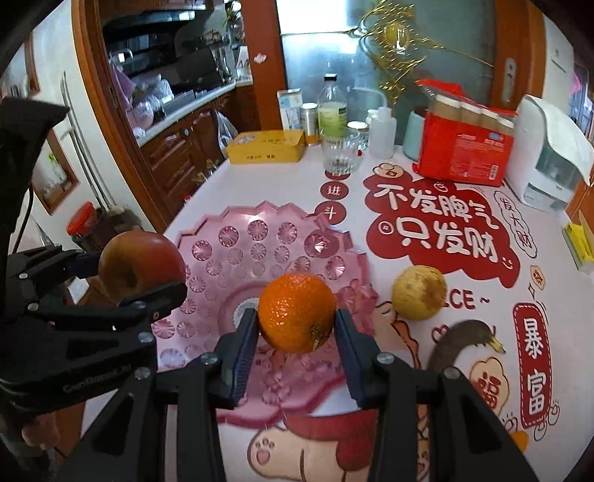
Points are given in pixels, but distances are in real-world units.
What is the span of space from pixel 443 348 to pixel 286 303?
215 millimetres

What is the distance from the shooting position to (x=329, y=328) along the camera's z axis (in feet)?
0.360

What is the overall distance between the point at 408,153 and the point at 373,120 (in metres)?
0.130

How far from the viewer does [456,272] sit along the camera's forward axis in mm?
293

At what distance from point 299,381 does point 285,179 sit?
1.315ft

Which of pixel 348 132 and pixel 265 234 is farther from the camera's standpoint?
pixel 348 132

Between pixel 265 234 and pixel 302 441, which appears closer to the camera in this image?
pixel 302 441

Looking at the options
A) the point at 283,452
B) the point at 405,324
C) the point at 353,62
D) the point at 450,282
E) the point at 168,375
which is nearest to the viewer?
the point at 168,375

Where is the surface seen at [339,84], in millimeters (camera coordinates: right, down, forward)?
(116, -438, 529)

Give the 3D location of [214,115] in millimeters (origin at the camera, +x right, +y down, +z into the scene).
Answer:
(-647, -999, 1543)

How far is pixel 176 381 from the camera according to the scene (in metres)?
0.062

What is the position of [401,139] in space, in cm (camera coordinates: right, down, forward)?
(29.8, -29.4, 56.7)

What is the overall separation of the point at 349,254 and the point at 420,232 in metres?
0.181

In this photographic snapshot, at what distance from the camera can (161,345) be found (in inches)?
8.19

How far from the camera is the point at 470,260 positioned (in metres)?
0.303

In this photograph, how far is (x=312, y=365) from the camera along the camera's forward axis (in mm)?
199

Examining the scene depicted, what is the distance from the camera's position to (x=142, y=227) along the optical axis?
1.175m

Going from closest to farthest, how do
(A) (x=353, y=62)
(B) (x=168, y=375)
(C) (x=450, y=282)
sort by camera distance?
1. (B) (x=168, y=375)
2. (C) (x=450, y=282)
3. (A) (x=353, y=62)

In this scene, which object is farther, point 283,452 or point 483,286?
point 483,286

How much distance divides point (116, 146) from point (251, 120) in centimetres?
143.3

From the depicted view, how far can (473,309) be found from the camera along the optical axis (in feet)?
0.815

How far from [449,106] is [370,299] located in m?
0.427

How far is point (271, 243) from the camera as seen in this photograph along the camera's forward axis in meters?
0.320
